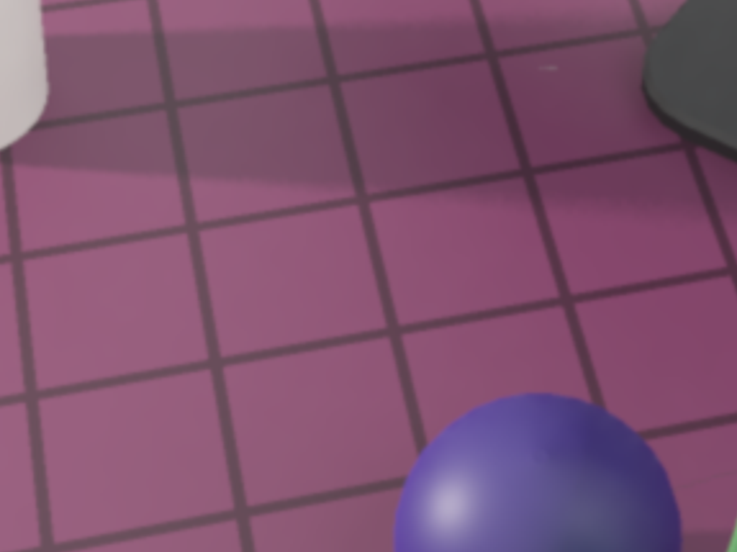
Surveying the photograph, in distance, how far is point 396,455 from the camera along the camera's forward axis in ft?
1.832

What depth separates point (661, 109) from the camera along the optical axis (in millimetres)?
619

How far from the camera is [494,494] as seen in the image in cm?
47.4

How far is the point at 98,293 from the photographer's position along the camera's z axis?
1.956 feet

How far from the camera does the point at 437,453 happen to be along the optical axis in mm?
491

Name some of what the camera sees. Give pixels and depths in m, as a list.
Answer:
- ball (537, 537): 0.469 m
